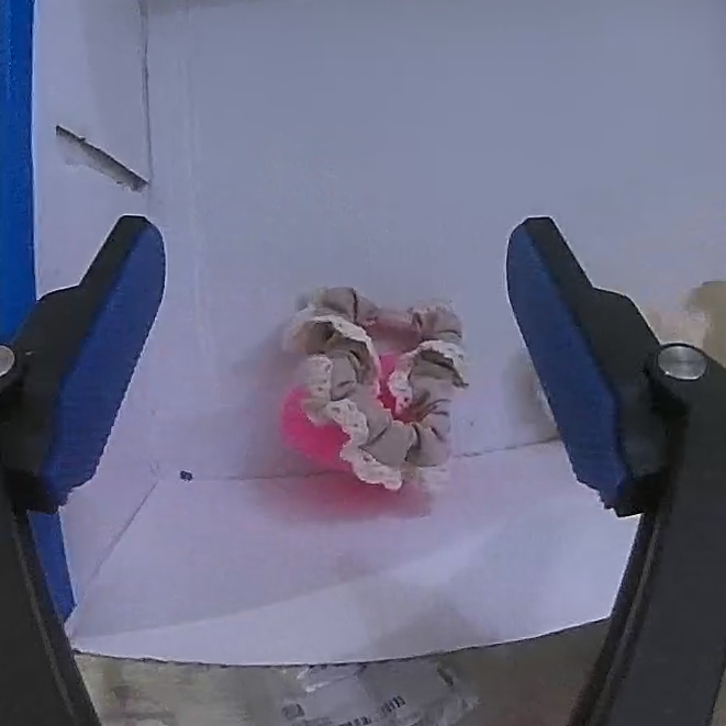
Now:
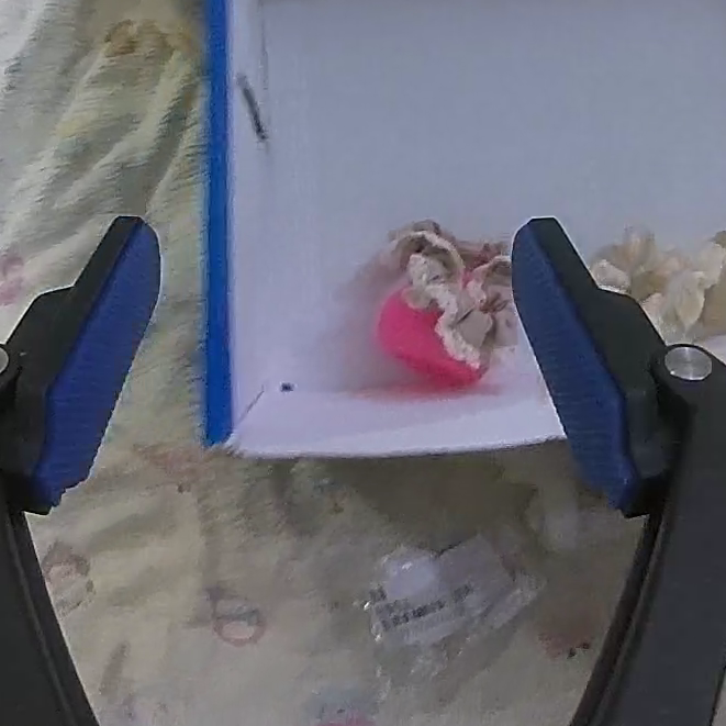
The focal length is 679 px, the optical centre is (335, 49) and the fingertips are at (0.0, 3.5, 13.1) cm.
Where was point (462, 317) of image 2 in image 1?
[375, 438]
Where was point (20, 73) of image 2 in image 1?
out of view
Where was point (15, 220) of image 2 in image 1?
out of view
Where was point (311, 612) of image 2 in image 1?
[223, 720]
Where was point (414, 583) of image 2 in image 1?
[333, 700]
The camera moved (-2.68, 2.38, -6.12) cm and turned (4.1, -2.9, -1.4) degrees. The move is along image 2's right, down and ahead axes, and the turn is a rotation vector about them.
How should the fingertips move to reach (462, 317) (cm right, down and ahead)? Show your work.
Same point in image 1: (375, 438)
Lens distortion: too large to triangulate
Depth by eye ≈ 21.1 cm
Right of the camera ≈ 4.3 cm
Down from the camera ≈ 9.0 cm
From the fingertips = (right, down, depth) − fingertips = (4.3, 9.0, 21.1) − (0.0, 3.5, 13.1) = (4.3, 5.5, 8.0) cm
Would closing now pinch that exact spot? no
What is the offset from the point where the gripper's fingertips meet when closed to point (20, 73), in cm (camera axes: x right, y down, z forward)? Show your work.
Same point in image 1: out of view, so can't triangulate
Depth by eye ≈ 32.2 cm
Right of the camera ≈ -16.2 cm
Down from the camera ≈ 1.2 cm
From the fingertips = (right, down, depth) − fingertips = (-16.2, 1.2, 32.2) − (0.0, 3.5, 13.1) = (-16.2, -2.3, 19.1) cm
Would closing now pinch that exact spot? no
